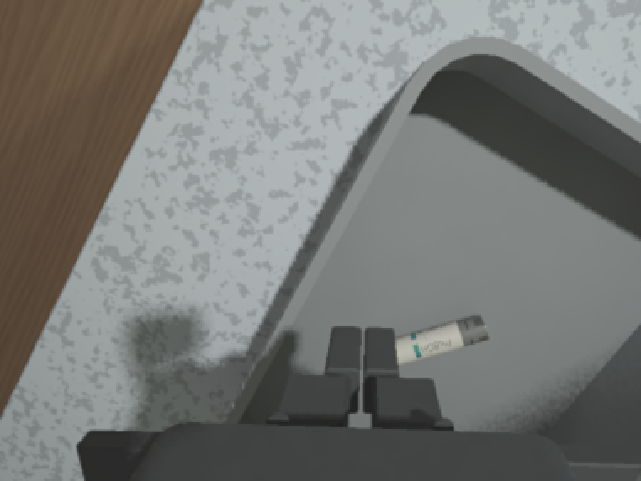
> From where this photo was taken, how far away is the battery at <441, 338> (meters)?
Approximately 0.277 m.
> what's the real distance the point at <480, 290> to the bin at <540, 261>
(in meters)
Approximately 0.044 m.
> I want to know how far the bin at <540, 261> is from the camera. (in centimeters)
Approximately 27.1 cm.
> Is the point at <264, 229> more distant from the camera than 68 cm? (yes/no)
No.
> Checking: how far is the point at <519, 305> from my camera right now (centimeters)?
Approximately 28.1 cm.
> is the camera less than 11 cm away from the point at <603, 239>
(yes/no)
No.
